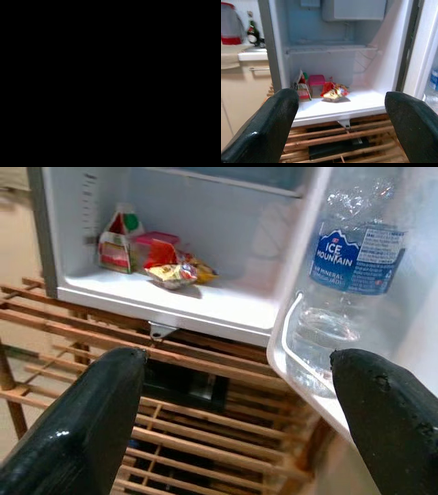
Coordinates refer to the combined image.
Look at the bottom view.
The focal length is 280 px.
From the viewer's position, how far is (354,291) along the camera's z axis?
206 mm

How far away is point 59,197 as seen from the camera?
15.48 inches

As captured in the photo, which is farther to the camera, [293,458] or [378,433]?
[293,458]

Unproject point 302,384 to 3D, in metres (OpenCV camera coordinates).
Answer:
(0.079, 0.053, 0.261)

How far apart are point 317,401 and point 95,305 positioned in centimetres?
37.1

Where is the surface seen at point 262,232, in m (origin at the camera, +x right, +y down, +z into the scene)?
(0.086, -0.194, 0.547)

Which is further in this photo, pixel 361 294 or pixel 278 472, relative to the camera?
pixel 278 472

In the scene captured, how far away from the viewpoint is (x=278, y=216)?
1.733ft

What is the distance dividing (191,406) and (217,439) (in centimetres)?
8.3

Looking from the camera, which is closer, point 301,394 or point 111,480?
point 111,480

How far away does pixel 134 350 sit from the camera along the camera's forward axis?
9.1 centimetres

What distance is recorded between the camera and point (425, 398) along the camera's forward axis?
6.5 cm

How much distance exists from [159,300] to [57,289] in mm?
169

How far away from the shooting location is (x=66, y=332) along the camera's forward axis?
407mm

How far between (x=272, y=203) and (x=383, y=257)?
14.98 inches

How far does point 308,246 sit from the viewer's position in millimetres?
225

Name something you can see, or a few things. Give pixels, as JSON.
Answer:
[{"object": "clear water bottle", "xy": [345, 296]}]

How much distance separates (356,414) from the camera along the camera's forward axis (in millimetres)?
85
